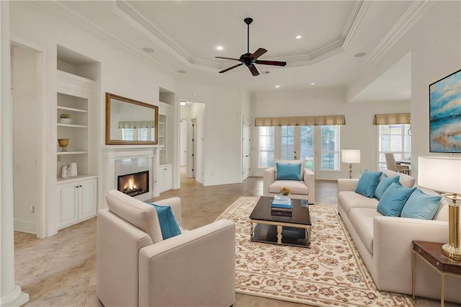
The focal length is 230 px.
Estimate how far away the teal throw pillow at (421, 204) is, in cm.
209.6
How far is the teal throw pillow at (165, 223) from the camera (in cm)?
163.7
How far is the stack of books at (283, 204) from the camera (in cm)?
302.7
